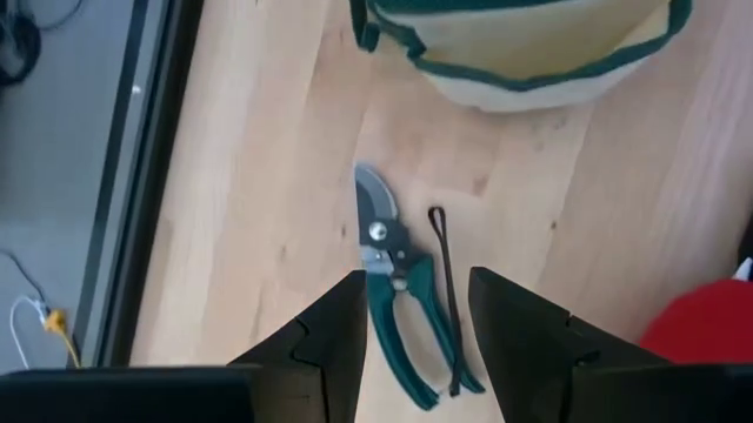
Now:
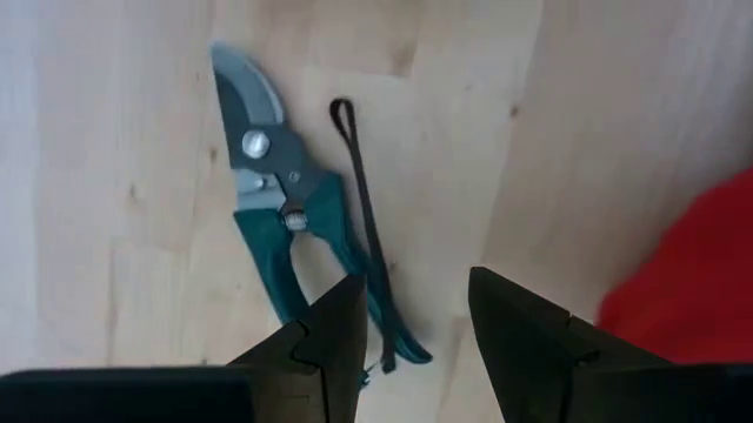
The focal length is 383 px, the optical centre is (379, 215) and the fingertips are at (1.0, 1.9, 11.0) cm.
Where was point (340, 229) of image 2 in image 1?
[428, 292]
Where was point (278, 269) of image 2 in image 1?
[385, 317]
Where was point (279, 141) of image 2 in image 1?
[392, 229]
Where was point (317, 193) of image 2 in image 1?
[414, 266]
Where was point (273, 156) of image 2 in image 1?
[388, 239]
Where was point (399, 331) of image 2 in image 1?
[464, 370]
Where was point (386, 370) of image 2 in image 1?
[452, 395]
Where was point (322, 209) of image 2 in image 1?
[417, 277]
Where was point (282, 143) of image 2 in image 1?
[394, 231]
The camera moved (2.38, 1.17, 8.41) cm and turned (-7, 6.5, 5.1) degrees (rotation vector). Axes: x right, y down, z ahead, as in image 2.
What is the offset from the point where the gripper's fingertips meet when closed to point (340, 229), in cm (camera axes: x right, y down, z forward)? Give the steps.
Same point in image 1: (428, 292)
Lens distortion: small
Without the rotation = (428, 292) rotated by (7, -6.5, -5.1) degrees = (388, 241)
Shift in x = 388 - 340 = 48 px
Pixels from centre = 388 - 379 = 9 px
Depth = (focal length * move right - pixels from centre * move ahead) / shift = (383 * 2.38 - 9 * 8.41) / 48 = (911.54 - 75.69) / 48 = 835.85 / 48 = 17.4 cm
Right of the camera = (x - centre x) * depth / focal length = (340 - 379) * 17.4 / 383 = -1.8 cm
Down from the camera = (y - centre y) * depth / focal length = (229 - 215) * 17.4 / 383 = 0.6 cm
From the fingertips = (right, down, depth) - fingertips = (-1.8, 0.6, 17.4) - (1.0, 1.9, 11.0) = (-2.8, -1.3, 6.4) cm
Would the fingertips close on that exact spot? no
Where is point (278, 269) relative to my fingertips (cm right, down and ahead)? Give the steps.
Same point in image 1: (385, 317)
Lens distortion: small
Without the rotation = (385, 317) rotated by (7, -6.5, -5.1) degrees = (349, 270)
Shift in x = 349 - 278 = 71 px
Pixels from centre = 349 - 379 = -30 px
Depth = (focal length * move right - pixels from centre * move ahead) / shift = (383 * 2.38 - (-30) * 8.41) / 71 = (911.54 - (-252.3)) / 71 = 1163.84 / 71 = 16.4 cm
Right of the camera = (x - centre x) * depth / focal length = (278 - 379) * 16.4 / 383 = -4.3 cm
Down from the camera = (y - centre y) * depth / focal length = (269 - 215) * 16.4 / 383 = 2.3 cm
From the fingertips = (right, down, depth) - fingertips = (-4.3, 2.3, 16.4) - (1.0, 1.9, 11.0) = (-5.3, 0.4, 5.4) cm
Would the fingertips close on that exact spot? no
